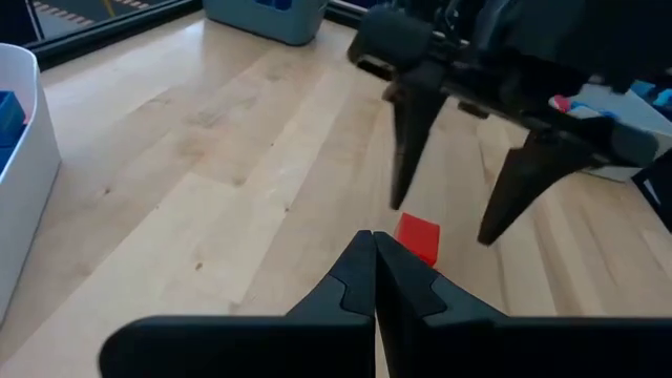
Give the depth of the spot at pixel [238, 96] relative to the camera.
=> The z-distance from the camera to the spot at pixel [238, 96] is 0.400 m.
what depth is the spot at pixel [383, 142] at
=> From the viewpoint of this photo, the spot at pixel [383, 142] is 0.400 m away.
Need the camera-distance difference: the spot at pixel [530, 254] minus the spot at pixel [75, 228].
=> From the camera, the spot at pixel [530, 254] is more distant than the spot at pixel [75, 228] by 0.086 m.
